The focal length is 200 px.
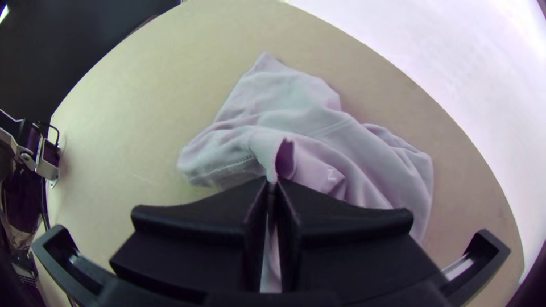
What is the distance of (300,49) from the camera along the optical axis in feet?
0.946

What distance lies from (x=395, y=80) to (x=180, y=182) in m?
0.326

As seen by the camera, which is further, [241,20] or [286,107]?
[241,20]

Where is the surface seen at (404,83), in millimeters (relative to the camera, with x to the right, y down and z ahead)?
(204, -72, 244)

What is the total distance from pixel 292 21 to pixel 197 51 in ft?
0.609

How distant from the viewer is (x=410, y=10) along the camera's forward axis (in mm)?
205

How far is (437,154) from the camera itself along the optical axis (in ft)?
0.610

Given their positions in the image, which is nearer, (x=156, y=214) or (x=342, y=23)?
(x=156, y=214)

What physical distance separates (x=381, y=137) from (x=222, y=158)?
15.5 cm

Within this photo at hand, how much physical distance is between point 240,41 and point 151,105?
0.184 meters

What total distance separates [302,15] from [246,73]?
0.201 metres

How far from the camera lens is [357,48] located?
11.19 inches

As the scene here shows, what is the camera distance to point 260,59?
0.887 feet

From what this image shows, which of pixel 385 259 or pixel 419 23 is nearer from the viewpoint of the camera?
pixel 385 259

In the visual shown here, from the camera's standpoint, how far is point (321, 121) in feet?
0.577

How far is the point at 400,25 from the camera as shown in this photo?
23.0 cm

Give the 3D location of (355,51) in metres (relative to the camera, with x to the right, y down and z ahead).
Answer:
(0.137, -0.128, 0.281)

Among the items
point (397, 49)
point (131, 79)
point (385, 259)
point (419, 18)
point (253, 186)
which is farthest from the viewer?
point (131, 79)

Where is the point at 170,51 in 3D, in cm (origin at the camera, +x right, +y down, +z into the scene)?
(-20.0, -15.5, 32.6)

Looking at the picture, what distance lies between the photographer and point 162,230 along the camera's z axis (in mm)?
36

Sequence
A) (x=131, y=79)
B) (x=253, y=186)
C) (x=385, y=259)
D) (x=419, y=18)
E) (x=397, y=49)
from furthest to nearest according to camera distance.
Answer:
(x=131, y=79), (x=397, y=49), (x=419, y=18), (x=253, y=186), (x=385, y=259)

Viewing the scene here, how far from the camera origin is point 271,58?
0.276m

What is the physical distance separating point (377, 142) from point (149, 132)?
281 mm
